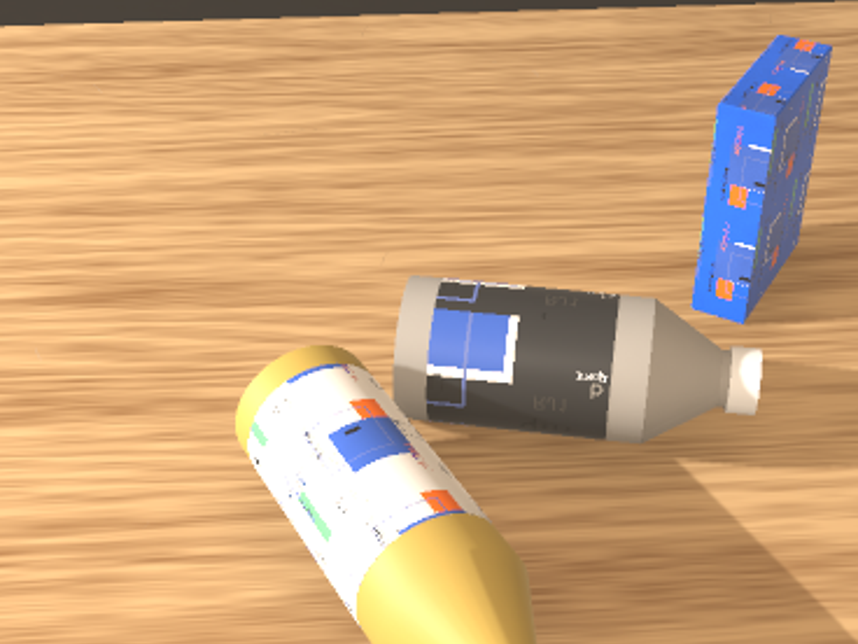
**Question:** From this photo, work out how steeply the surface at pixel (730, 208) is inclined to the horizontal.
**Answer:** 90 deg

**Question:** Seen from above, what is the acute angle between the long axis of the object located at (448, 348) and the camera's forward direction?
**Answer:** 80 deg

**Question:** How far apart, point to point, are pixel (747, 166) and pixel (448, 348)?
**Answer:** 18 cm

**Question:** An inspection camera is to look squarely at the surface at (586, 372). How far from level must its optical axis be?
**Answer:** 32 deg

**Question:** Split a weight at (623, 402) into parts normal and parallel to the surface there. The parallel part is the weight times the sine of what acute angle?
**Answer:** 80 deg

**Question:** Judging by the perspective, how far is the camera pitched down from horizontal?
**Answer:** 36 deg

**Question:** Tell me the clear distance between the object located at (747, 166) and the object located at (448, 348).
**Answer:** 7 cm

